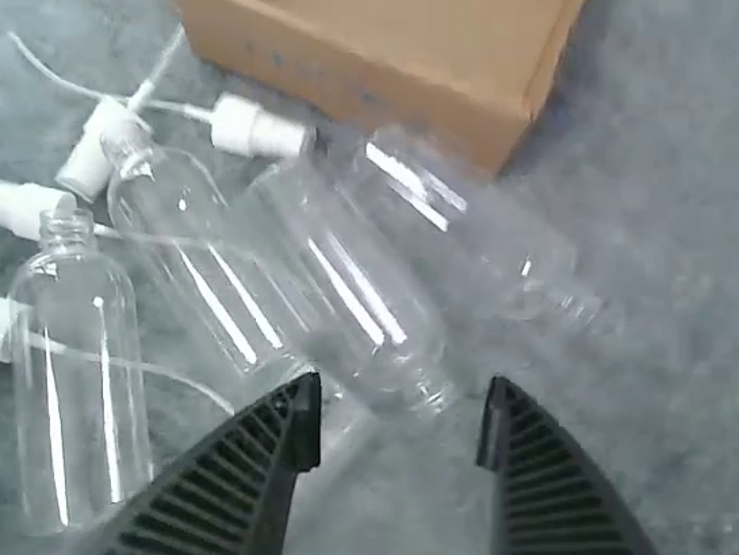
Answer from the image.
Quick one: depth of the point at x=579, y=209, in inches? Its depth is about 11.5 in.
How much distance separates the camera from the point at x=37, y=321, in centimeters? The camera is 25.2 cm from the point at x=37, y=321.
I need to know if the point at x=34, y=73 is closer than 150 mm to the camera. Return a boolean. false
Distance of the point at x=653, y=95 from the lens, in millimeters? The camera is 320 mm from the point at x=653, y=95.
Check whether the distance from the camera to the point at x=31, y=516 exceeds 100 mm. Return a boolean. true
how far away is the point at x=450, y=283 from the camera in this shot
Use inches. Close to 10.7 in.
